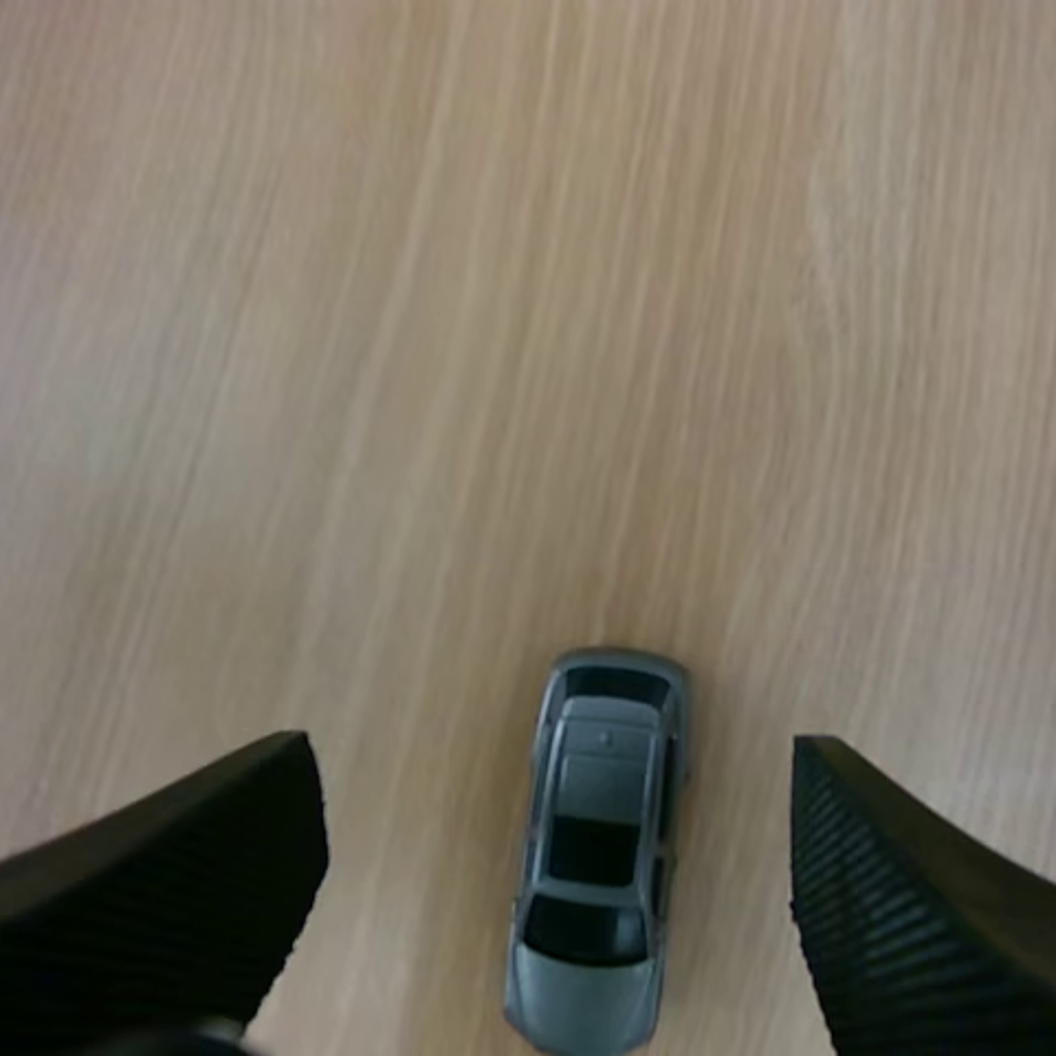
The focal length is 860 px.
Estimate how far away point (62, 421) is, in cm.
16.3
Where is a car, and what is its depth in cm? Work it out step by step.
Location: (610, 757)
Edges: (525, 844), (674, 862)
Apparent span = √((674 - 525)² + (862 - 844)²) = 150 px
Real span ≈ 2.4 cm
Distance = focal length × real span / apparent span = 860 × 2.4 / 150 = 13.8 cm
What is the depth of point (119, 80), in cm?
17.1
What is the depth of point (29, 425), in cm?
16.2
